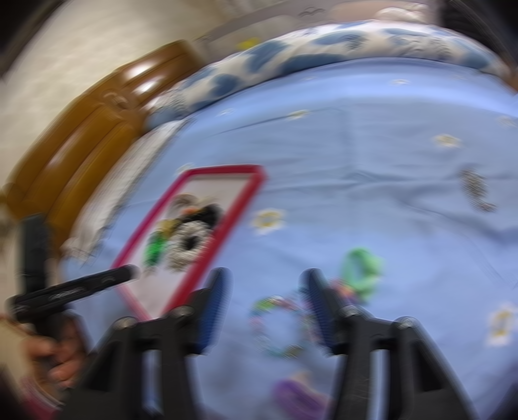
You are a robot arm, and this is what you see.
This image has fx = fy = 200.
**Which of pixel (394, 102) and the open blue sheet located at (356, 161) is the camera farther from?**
Pixel (394, 102).

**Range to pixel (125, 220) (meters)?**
0.486 m.

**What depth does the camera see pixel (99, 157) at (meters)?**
0.755 m.

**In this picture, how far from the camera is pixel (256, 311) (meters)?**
0.193 m.

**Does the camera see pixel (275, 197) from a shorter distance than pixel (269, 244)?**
No.

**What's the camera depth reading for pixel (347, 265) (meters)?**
0.180 m.

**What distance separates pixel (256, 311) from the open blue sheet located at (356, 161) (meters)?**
0.244 m.

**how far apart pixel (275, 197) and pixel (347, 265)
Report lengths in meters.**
0.151 m.

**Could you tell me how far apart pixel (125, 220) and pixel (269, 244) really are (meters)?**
0.484 m.

